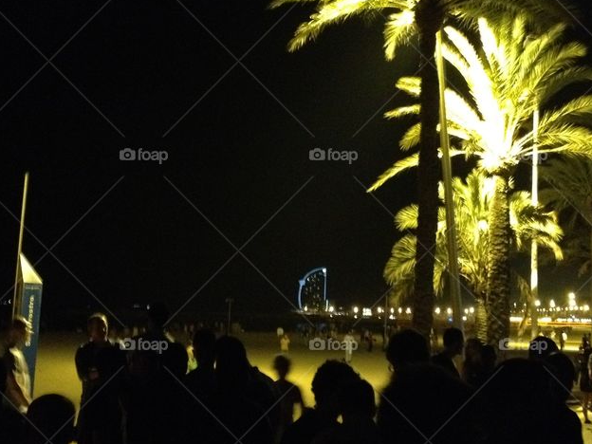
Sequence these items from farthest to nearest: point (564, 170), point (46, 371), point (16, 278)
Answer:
point (564, 170), point (46, 371), point (16, 278)

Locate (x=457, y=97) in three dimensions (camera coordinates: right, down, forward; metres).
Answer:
(4.03, -3.11, 21.61)

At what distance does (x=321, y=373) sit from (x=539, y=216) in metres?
20.2

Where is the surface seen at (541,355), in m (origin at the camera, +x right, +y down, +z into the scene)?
(2.62, 1.42, 9.26)

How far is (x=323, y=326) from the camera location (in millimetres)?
67239

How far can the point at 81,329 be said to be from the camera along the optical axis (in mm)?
52798

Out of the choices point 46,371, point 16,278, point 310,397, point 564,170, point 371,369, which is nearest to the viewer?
point 16,278

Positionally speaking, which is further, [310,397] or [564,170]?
[564,170]

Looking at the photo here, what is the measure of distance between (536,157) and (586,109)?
6.73 m

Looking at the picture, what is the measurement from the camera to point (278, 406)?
250 inches

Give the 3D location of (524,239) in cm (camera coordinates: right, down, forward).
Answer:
(783, 60, 2975)

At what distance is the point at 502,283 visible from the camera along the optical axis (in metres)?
20.5

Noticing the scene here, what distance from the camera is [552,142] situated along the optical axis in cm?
2085

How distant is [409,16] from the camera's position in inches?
652

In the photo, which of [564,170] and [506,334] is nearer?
[506,334]

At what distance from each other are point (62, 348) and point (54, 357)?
6.35 metres

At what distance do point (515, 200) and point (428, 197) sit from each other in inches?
482

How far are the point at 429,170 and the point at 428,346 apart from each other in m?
9.79

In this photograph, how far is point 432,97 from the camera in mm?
15881

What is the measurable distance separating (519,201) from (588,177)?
7.93 metres

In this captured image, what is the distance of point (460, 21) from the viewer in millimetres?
17688

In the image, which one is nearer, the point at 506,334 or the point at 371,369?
the point at 506,334

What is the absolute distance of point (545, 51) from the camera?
20.0 metres
